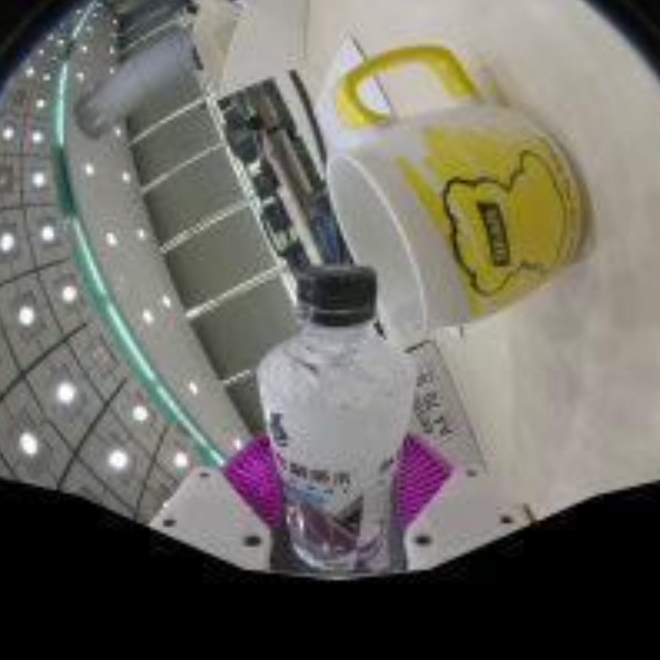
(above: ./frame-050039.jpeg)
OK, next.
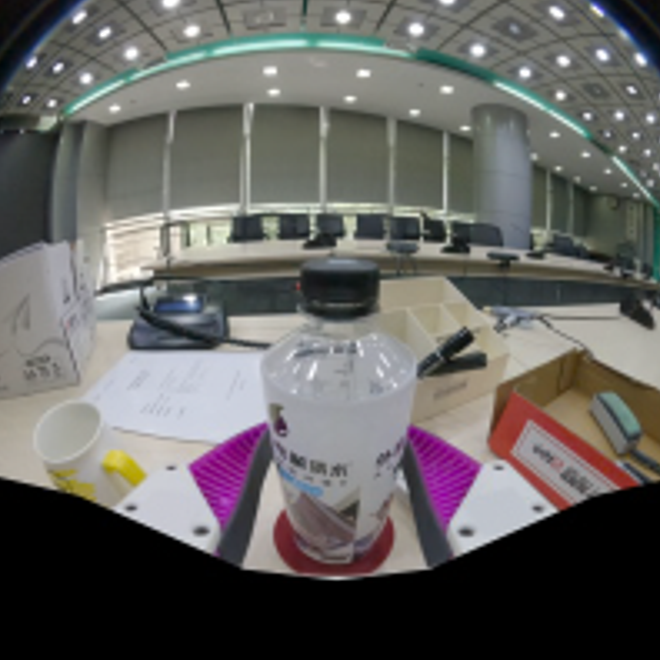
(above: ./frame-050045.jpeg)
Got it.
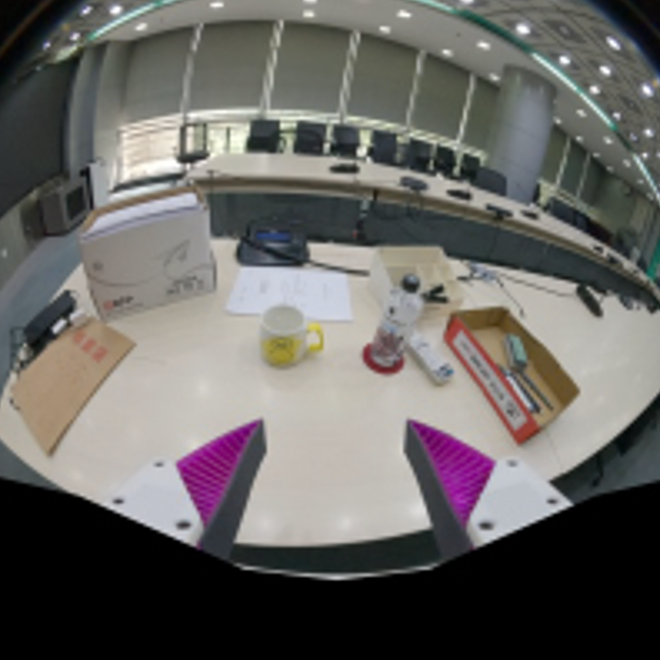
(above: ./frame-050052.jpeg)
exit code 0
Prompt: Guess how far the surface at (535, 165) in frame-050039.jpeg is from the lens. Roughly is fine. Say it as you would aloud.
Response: seven centimetres

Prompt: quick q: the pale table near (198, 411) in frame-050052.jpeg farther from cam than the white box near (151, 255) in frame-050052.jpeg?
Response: no

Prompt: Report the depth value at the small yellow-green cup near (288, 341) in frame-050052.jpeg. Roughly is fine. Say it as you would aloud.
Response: fifty centimetres

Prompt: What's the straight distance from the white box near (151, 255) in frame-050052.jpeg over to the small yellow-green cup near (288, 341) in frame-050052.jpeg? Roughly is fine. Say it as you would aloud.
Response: thirty-five centimetres

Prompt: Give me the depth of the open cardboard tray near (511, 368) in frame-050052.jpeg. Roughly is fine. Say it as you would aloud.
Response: sixty-one centimetres

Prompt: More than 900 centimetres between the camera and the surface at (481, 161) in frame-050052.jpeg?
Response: no

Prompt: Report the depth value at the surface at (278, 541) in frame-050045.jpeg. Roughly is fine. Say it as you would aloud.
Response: seventeen centimetres

